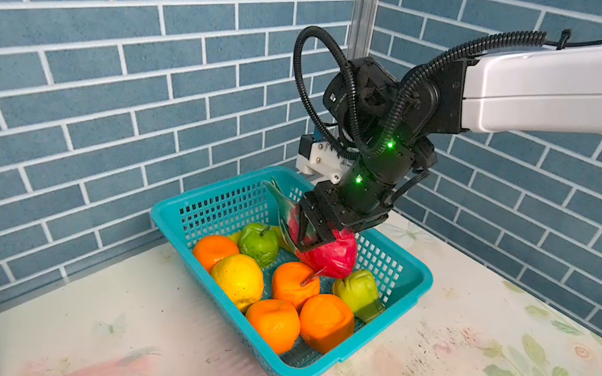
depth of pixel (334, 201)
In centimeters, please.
About 46.3 cm.
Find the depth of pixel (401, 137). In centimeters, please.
About 38.5 cm.
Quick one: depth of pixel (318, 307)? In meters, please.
About 0.472 m.
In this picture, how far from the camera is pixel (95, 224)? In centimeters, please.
About 57.5 cm.
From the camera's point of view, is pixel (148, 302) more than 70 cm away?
Nope.
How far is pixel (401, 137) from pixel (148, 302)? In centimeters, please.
About 41.8 cm.
